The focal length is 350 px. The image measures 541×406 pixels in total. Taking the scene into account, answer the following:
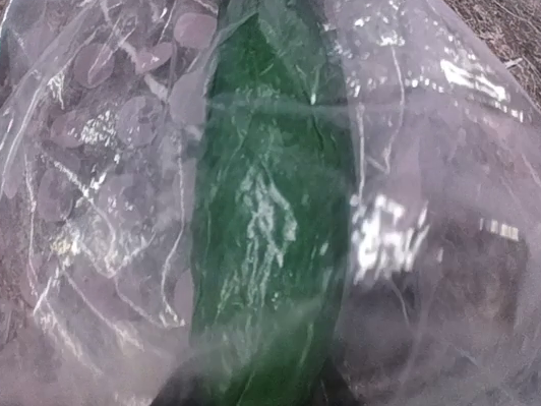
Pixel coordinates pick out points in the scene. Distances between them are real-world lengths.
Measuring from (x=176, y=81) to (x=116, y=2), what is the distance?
0.298 feet

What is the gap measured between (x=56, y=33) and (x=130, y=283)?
17.7cm

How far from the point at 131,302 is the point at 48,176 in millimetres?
79

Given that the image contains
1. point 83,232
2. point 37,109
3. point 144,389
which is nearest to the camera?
point 144,389

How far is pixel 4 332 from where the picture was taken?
126 millimetres

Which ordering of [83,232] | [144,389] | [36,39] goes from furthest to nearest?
[36,39]
[83,232]
[144,389]

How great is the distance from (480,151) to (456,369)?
0.098m

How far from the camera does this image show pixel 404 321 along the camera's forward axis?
0.407 ft

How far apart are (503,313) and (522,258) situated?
2.6 centimetres

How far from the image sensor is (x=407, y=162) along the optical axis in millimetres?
144

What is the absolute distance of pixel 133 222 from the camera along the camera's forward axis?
0.141 m

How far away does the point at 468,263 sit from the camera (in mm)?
129

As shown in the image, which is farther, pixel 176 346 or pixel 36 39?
pixel 36 39

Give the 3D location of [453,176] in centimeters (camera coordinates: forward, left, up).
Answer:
(14.1, -8.2, 1.1)

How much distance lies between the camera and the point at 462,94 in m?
0.154

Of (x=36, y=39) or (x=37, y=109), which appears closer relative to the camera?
(x=37, y=109)

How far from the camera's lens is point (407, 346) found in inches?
4.75

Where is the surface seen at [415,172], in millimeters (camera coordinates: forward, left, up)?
(142, -63, 13)

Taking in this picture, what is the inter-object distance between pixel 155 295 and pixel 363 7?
0.185m

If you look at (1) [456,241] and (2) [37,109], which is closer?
(1) [456,241]

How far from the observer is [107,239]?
0.457 feet

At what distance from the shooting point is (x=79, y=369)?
121 millimetres

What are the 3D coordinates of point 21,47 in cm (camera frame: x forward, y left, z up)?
(18.4, 17.4, 10.8)
